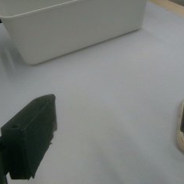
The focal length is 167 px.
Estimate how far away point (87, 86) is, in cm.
26.7
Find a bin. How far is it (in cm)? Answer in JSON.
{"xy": [72, 23], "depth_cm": 28.3}
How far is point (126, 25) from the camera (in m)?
0.343
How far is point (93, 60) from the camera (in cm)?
30.9
